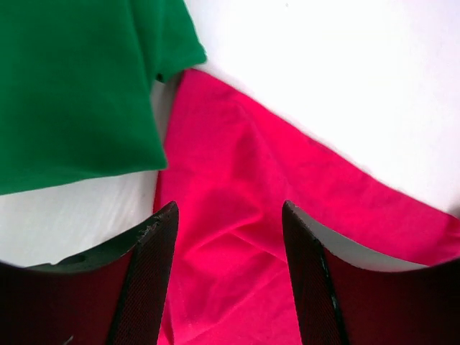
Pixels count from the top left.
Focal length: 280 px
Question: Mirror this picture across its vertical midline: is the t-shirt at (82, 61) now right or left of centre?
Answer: Right.

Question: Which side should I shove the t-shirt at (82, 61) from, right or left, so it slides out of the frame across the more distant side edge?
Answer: Left.

